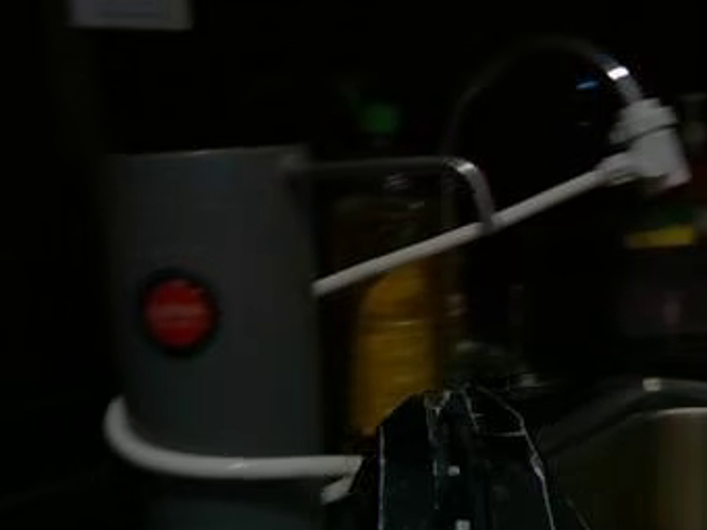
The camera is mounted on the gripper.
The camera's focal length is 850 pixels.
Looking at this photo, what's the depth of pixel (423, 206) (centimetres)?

58.7 centimetres

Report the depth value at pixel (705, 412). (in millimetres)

777 millimetres

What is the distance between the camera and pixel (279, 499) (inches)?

18.8 inches

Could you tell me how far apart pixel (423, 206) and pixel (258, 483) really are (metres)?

0.224 metres

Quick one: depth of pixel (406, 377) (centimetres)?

61.4 centimetres

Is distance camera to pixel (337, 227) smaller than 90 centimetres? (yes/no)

yes

